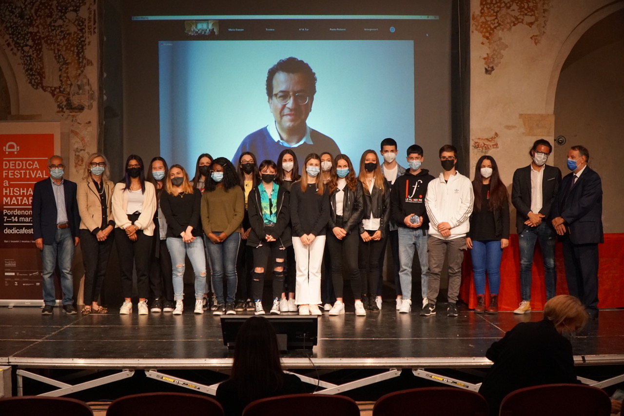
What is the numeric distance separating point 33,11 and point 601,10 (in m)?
6.90

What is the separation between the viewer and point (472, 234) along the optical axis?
585cm

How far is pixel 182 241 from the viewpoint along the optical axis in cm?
577

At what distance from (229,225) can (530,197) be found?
3.00 m

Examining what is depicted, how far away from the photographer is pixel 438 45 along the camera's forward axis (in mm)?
7371

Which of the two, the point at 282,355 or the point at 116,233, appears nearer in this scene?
the point at 282,355

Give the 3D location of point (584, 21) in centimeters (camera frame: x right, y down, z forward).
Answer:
(332, -227, 712)

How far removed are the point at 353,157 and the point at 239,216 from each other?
2.21 m

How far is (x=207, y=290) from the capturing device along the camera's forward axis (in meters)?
7.30

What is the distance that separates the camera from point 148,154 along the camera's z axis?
733 cm

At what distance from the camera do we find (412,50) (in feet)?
24.1

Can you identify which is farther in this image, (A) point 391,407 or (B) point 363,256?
(B) point 363,256

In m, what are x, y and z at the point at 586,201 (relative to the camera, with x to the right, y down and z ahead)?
(2.59, -0.06, 5.52)

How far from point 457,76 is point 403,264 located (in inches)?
112

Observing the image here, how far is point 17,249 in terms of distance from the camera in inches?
251

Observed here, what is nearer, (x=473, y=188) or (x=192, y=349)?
(x=192, y=349)

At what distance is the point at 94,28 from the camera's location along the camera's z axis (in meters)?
7.04

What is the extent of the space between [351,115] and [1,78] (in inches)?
193

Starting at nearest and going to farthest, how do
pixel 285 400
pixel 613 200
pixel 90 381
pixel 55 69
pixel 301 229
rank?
pixel 285 400
pixel 90 381
pixel 301 229
pixel 55 69
pixel 613 200

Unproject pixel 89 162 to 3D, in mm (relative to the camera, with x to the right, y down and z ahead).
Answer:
(-2260, -466, 5953)

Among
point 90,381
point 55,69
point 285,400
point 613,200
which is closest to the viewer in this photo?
point 285,400

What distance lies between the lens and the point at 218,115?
7.33m

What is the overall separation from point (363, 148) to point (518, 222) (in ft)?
7.39
